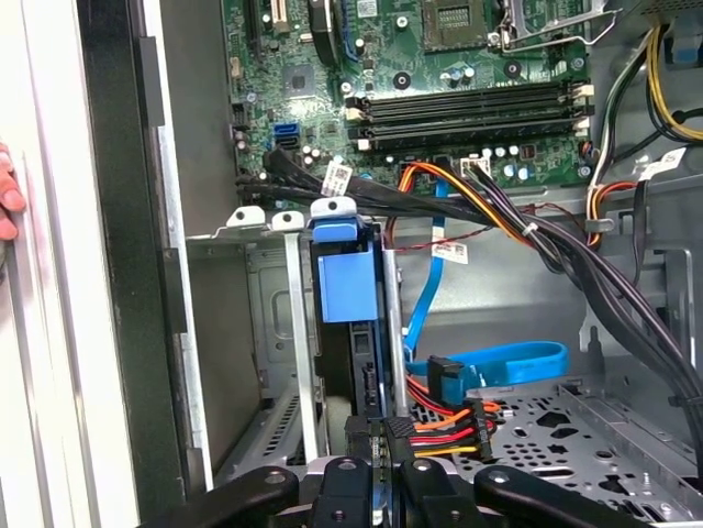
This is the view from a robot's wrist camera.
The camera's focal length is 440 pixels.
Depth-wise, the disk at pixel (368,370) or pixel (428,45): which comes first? disk at pixel (368,370)
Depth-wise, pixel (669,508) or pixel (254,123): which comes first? pixel (669,508)
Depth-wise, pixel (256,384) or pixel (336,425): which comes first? pixel (336,425)
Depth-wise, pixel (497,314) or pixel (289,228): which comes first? pixel (289,228)
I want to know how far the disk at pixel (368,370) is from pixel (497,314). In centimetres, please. 17.9
